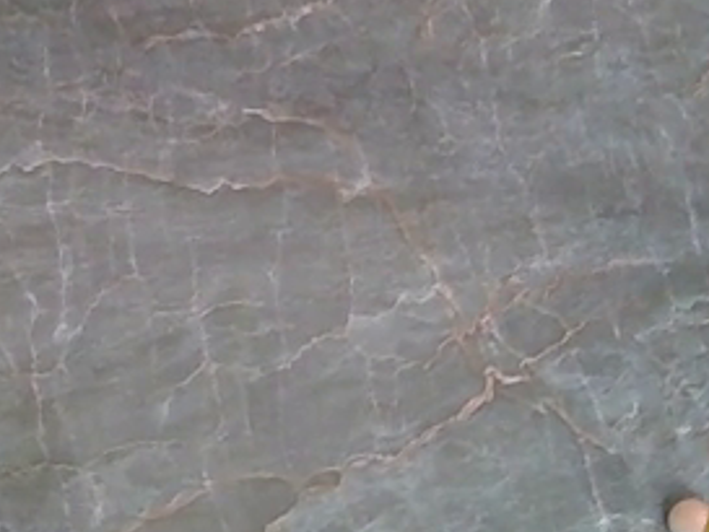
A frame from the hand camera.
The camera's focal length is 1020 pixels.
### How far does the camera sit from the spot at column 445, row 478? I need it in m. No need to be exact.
About 0.30 m.

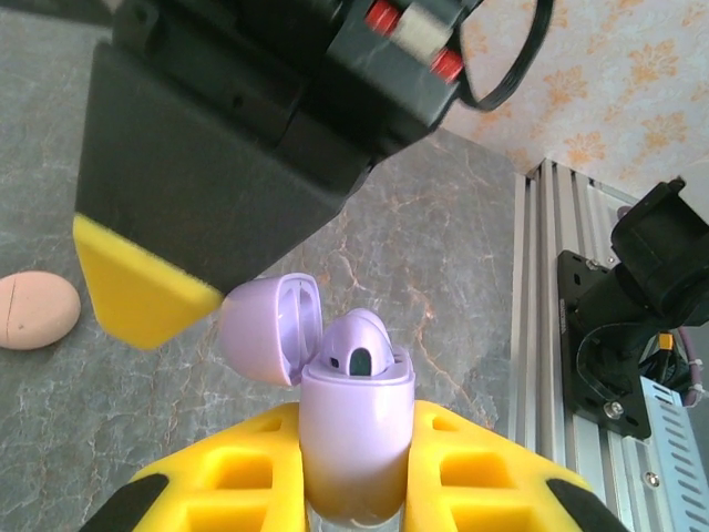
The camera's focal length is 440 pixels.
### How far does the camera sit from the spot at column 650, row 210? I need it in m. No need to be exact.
About 0.32 m.

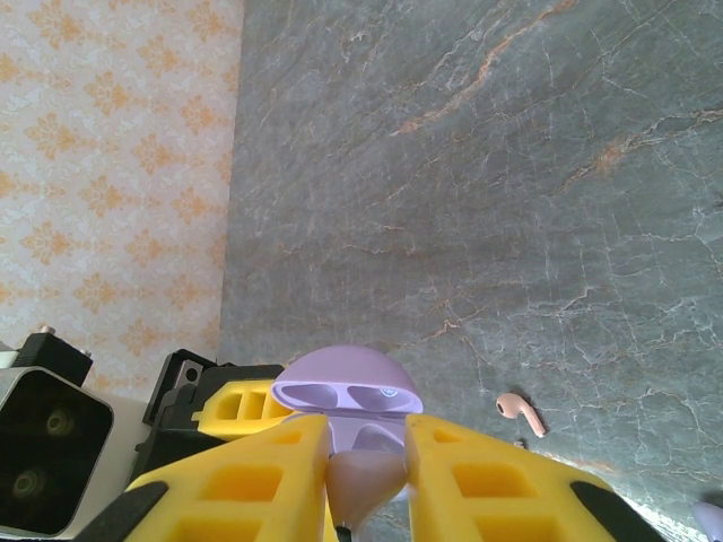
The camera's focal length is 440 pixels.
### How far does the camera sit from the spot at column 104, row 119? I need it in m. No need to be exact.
About 0.62 m.

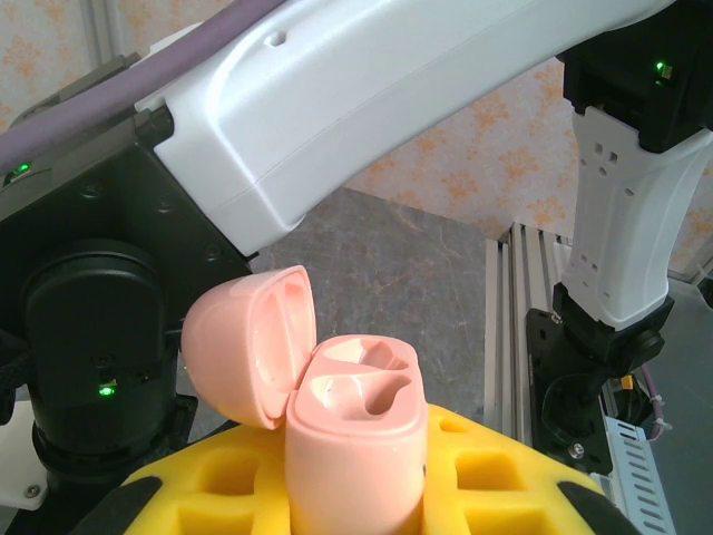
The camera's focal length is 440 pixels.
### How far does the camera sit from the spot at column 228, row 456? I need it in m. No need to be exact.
About 0.07 m.

